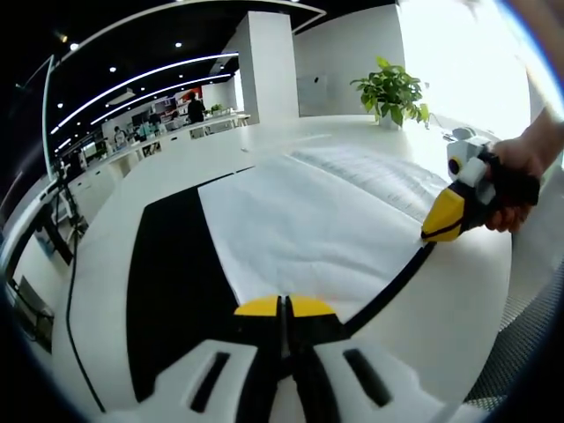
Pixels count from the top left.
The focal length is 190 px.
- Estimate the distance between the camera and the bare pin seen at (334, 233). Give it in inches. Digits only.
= Not in view.
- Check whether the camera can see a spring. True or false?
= False.
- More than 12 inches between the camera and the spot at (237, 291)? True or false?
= False.
